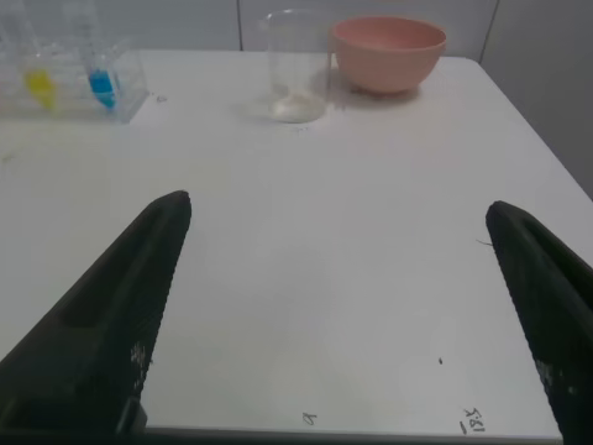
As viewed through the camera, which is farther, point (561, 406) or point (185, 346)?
point (185, 346)

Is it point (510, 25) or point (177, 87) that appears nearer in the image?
point (177, 87)

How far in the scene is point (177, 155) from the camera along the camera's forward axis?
16.81 inches

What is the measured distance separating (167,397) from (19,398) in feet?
0.609

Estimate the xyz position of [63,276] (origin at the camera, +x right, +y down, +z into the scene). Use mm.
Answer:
(-173, 40, 300)

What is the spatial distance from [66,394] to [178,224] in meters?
0.054

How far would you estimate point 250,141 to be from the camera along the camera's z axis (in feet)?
1.468

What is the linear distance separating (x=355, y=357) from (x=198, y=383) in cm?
9.5

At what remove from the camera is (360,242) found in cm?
32.5

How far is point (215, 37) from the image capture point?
0.658 m

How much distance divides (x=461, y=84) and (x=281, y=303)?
0.459 m

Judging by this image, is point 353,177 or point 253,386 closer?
point 253,386

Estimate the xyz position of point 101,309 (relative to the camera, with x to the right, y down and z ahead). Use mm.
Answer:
(-37, 17, 77)

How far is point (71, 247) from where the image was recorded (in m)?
0.322

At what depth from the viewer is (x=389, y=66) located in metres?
0.477

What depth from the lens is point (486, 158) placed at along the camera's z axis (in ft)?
1.383

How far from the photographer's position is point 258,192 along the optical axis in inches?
14.86
